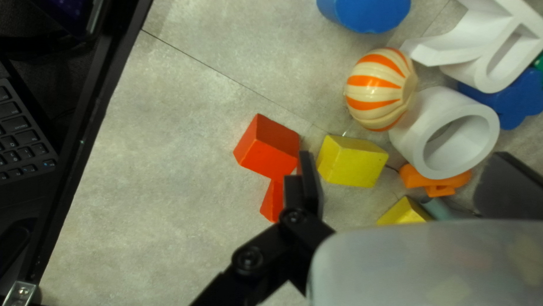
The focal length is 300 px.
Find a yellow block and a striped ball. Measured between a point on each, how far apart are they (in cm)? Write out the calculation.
Yellow block: pixel (351, 161), depth: about 22.7 cm
Striped ball: pixel (383, 80), depth: about 18.7 cm
Difference in the image plane: about 5.2 cm
Depth difference = 22.7 - 18.7 = 4.0 cm
Straight-line distance = sqrt(difference in the image plane^2 + depth difference^2) = sqrt(5.2^2 + 4.0^2) = 6.6 cm
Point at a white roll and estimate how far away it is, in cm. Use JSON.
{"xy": [445, 152], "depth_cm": 25.1}
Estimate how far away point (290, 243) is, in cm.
10.3
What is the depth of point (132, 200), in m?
0.26
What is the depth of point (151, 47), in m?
0.20
